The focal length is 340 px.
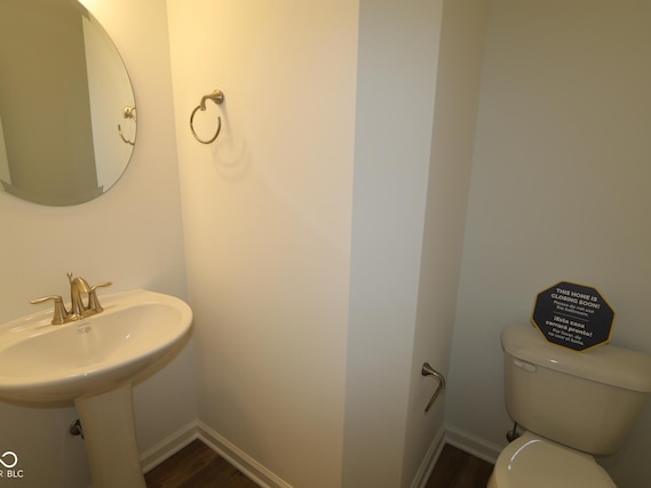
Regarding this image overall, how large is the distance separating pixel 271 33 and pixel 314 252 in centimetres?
69

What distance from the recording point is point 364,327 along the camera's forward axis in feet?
3.56

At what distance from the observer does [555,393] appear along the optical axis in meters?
1.20

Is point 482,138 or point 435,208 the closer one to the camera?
point 435,208

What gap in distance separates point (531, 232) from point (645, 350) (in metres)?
0.56

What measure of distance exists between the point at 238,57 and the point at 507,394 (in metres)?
1.61

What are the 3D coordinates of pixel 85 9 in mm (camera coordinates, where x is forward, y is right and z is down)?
(1118, -786, -768)

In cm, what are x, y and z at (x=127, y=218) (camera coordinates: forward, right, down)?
(134, -77, -10)

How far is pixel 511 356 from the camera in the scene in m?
1.26

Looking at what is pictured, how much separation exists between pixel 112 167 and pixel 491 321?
1670 mm

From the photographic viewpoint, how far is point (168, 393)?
5.29 ft

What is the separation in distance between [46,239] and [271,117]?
0.86m

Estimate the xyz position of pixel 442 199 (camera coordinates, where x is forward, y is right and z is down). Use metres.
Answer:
(1.13, 0.39, -0.15)

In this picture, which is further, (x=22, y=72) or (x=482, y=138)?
(x=482, y=138)

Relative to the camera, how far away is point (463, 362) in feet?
5.32

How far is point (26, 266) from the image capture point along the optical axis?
1.11 metres

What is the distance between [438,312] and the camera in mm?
1327

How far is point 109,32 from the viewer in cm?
118

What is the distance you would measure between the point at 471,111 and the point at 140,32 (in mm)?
1275

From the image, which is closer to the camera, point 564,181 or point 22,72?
point 22,72

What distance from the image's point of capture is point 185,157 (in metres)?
1.43
